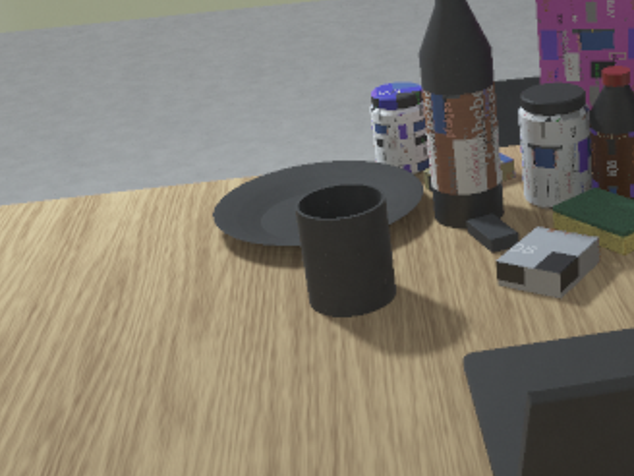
The range from the camera to the mug at (346, 250) is 1.1 m.
The camera sees the surface at (416, 161) at a depth of 1.4 m.
The distance between the lens and the sponge at (611, 219) is 1.1 m.
Measured from the camera, the bottle at (619, 138) is 1.2 m away.
The distance from the bottle at (619, 138) to the sponge at (611, 219) is 0.1 m.
